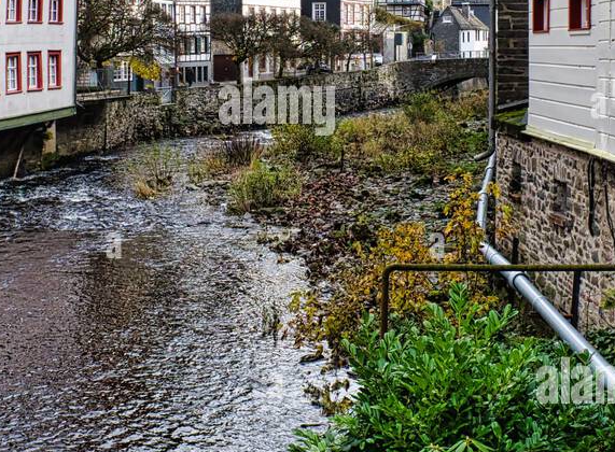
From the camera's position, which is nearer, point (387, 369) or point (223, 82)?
point (387, 369)

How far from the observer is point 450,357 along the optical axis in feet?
22.9

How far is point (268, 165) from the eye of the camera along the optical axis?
30427mm

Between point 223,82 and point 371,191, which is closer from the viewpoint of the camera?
point 371,191

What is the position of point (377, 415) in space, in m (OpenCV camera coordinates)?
(0.45, 1.23, 6.86)

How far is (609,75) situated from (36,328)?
9567 millimetres

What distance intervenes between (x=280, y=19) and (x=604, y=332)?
4204 centimetres

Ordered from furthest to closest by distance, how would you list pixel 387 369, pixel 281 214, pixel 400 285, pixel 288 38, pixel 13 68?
pixel 288 38
pixel 13 68
pixel 281 214
pixel 400 285
pixel 387 369

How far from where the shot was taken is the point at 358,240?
66.2ft

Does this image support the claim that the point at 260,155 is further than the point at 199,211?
Yes

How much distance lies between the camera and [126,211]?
983 inches

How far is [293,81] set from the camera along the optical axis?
163 feet

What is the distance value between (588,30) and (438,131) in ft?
75.8

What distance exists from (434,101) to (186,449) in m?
31.1

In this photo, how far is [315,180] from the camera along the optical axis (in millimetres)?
29107

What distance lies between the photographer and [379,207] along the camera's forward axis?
2429 centimetres

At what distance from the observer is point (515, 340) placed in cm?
896

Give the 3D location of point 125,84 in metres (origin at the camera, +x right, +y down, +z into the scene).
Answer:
(-7.10, -5.52, 39.87)

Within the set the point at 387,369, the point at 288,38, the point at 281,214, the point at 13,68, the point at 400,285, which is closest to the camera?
the point at 387,369

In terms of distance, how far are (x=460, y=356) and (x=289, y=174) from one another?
2189 centimetres

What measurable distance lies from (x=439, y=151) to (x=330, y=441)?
24381mm

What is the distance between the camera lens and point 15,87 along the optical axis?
98.8ft

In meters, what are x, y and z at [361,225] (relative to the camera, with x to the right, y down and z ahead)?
(1.13, -0.02, 21.90)
